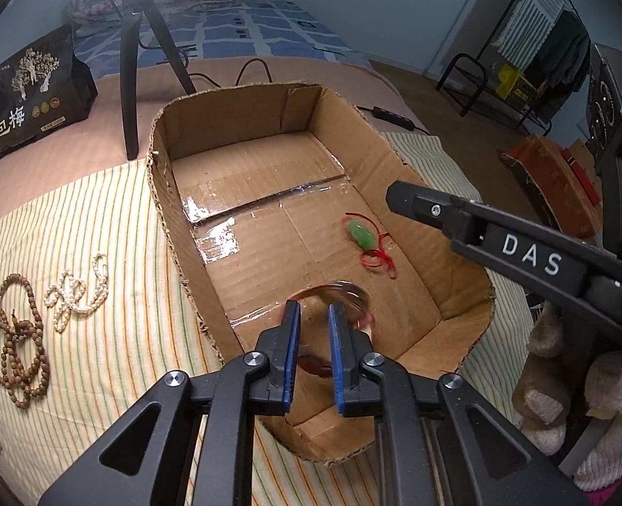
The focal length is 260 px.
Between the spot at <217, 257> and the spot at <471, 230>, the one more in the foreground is the spot at <471, 230>.
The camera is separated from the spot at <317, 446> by 10.3 centimeters.
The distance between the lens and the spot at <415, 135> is 33.1 centimeters.
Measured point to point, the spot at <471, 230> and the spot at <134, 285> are 20.1 centimeters apart.
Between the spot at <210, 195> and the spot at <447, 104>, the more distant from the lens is the spot at <447, 104>.
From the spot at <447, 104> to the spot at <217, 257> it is 177.5 centimeters.
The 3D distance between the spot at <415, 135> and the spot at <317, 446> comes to 38.1 centimeters.
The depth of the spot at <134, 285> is 15.6 centimeters.
